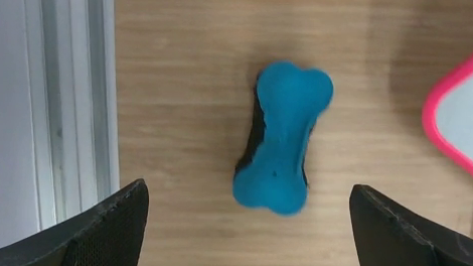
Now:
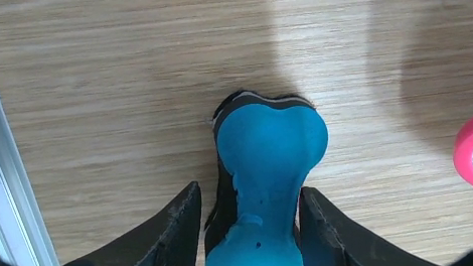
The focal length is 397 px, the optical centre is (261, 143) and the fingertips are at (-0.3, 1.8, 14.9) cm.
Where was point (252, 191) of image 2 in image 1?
[276, 127]
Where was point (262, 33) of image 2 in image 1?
[295, 27]
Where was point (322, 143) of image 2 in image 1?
[328, 96]
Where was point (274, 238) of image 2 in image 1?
[287, 169]
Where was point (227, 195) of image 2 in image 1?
[259, 126]
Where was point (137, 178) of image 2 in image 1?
[192, 121]
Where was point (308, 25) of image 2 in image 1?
[327, 26]
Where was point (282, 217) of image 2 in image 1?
[295, 152]
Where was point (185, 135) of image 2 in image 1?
[232, 92]
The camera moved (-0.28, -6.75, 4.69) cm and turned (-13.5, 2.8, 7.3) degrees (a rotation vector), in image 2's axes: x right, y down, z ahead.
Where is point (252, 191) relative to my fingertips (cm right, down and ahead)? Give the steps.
Same point in image 1: (276, 127)
Lens distortion: small
Without the rotation = (276, 127) rotated by (13.5, -2.8, -7.3) degrees = (248, 30)
Parallax in y = 30 - 191 = -161 px
Pixels from centre = 30 - 143 = -113 px
Depth = (focal length * move down - pixels from centre * move ahead) / parallax = (397 * (-6.75) - (-113) * 4.69) / (-161) = (-2679.75 - (-529.97)) / (-161) = -2149.78 / (-161) = 13.4 cm
Right of the camera = (x - centre x) * depth / focal length = (252 - 261) * 13.4 / 397 = -0.3 cm
Down from the camera = (y - centre y) * depth / focal length = (191 - 143) * 13.4 / 397 = 1.6 cm
From the fingertips = (right, down, depth) - fingertips = (-0.3, 1.6, 13.4) - (-0.3, 1.8, 14.9) = (0.0, -0.2, -1.5) cm
Is that point where the fingertips would close? maybe
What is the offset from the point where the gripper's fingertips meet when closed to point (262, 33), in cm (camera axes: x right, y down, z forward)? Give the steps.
Same point in image 1: (295, 27)
Lens distortion: small
Without the rotation = (295, 27) rotated by (13.5, -2.8, -7.3) degrees = (255, -86)
Parallax in y = -86 - 33 = -119 px
Pixels from centre = -86 - 143 = -229 px
Depth = (focal length * move down - pixels from centre * move ahead) / parallax = (397 * (-6.75) - (-229) * 4.69) / (-119) = (-2679.75 - (-1074.01)) / (-119) = -1605.74 / (-119) = 13.5 cm
Right of the camera = (x - centre x) * depth / focal length = (262 - 261) * 13.5 / 397 = 0.0 cm
Down from the camera = (y - centre y) * depth / focal length = (33 - 143) * 13.5 / 397 = -3.7 cm
From the fingertips = (right, down, depth) - fingertips = (0.0, -3.7, 13.5) - (-0.3, 1.8, 14.9) = (0.3, -5.5, -1.4) cm
Is that point where the fingertips would close? no
